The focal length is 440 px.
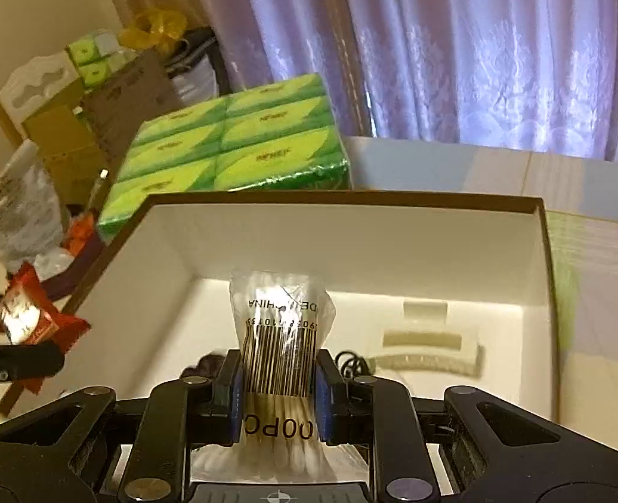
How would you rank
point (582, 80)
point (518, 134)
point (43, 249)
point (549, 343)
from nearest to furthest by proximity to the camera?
1. point (549, 343)
2. point (43, 249)
3. point (582, 80)
4. point (518, 134)

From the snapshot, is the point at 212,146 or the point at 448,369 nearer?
the point at 448,369

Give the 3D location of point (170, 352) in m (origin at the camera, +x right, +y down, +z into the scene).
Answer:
(-0.132, 0.097, 0.407)

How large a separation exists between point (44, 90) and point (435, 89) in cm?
128.6

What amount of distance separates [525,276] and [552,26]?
3.629 ft

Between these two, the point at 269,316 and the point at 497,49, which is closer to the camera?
the point at 269,316

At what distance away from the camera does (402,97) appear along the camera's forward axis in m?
1.413

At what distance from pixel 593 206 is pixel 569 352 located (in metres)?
0.195

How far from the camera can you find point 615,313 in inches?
12.64

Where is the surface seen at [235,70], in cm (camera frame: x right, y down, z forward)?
(-26.6, -67.8, 155.9)

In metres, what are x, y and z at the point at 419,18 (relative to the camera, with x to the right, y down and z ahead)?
(0.345, -0.707, 1.202)

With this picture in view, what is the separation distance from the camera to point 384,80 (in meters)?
1.389

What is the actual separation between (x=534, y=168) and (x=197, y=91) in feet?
3.916

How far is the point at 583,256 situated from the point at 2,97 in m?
1.467

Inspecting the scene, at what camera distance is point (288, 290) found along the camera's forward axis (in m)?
0.137

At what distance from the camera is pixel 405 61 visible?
4.315 ft

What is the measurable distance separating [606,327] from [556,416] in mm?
194

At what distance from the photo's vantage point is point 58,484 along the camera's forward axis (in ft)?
0.168

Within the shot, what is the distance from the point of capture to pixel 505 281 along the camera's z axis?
340 millimetres

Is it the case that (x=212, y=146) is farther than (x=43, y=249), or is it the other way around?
(x=43, y=249)

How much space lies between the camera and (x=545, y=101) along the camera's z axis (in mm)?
1207

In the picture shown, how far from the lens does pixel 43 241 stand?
1007 mm

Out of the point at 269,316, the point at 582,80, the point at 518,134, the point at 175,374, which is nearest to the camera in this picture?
the point at 269,316
